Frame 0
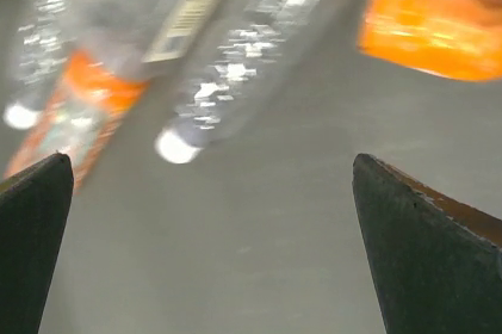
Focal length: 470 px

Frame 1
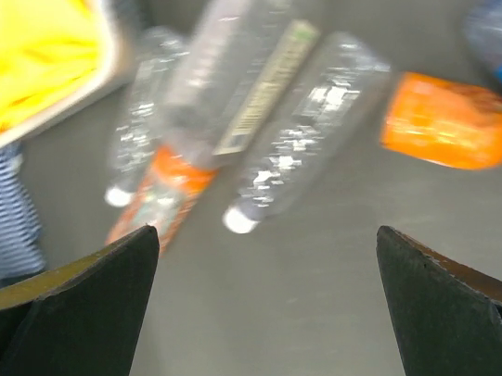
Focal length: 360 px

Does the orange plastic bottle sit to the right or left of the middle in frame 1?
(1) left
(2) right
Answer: 2
